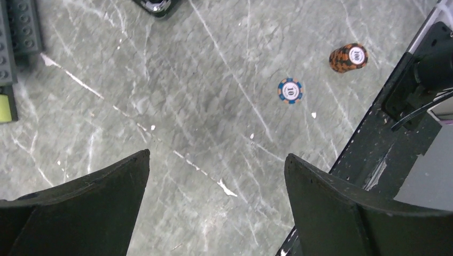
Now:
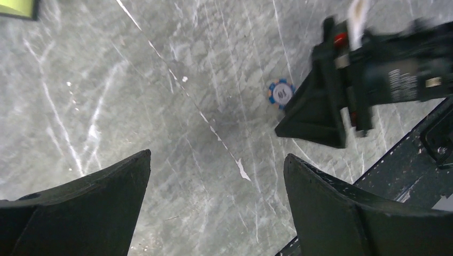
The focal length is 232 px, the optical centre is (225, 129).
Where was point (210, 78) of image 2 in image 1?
[174, 119]
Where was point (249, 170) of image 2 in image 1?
[231, 186]
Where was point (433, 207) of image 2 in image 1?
[412, 167]
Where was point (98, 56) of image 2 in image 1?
[75, 132]
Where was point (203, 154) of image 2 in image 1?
[187, 186]
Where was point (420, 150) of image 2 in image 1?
[385, 120]
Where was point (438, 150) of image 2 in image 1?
[401, 115]
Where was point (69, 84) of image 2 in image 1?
[59, 162]
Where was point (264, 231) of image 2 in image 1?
[260, 234]
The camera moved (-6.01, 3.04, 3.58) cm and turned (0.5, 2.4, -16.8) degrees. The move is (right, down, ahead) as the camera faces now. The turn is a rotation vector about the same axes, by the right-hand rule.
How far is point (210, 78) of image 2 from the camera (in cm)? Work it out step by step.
Same point in image 1: (174, 119)
Lens distortion: small
Corrected for the turn = (174, 119) rotated by (-0.5, -2.4, 16.8) degrees = (169, 105)
Disparity in x = 169 − 210 = -41 px
Pixels from centre = 169 − 225 = -56 px
Depth = (focal length × move right − pixels from centre × move ahead) / disparity = (232 × (-6.01) − (-56) × 3.58) / (-41) = (-1394.32 − (-200.48)) / (-41) = -1193.84 / (-41) = 29.1 cm
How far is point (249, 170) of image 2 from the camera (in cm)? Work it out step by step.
Same point in image 1: (231, 186)
Lens distortion: small
Corrected for the turn = (231, 186) rotated by (-0.5, -2.4, 16.8) degrees = (204, 186)
Disparity in x = 204 − 249 = -45 px
Pixels from centre = 204 − 225 = -21 px
Depth = (focal length × move right − pixels from centre × move ahead) / disparity = (232 × (-6.01) − (-21) × 3.58) / (-45) = (-1394.32 − (-75.18)) / (-45) = -1319.14 / (-45) = 29.3 cm
